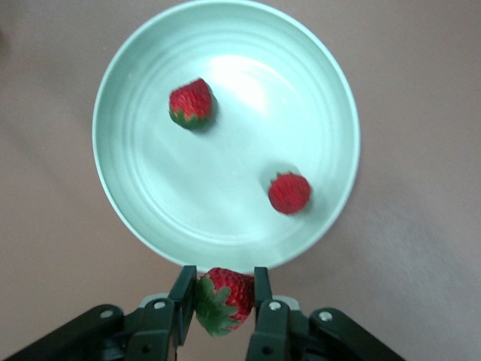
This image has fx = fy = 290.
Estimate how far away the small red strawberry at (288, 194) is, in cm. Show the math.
Real span ≈ 3.0 cm
Edges: (282, 213), (295, 174)
Span in the image = √((295 - 282)² + (213 - 174)²) = 41 px
Depth = focal length × real span / span in the image = 290 × 3.0 / 41 = 21.2 cm
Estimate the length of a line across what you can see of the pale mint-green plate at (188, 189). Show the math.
Real span ≈ 19.8 cm
Edges: (92, 136), (358, 136)
Span in the image = 358 - 92 = 266 px
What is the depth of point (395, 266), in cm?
23.5
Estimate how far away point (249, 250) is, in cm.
23.5
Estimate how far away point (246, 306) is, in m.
0.142
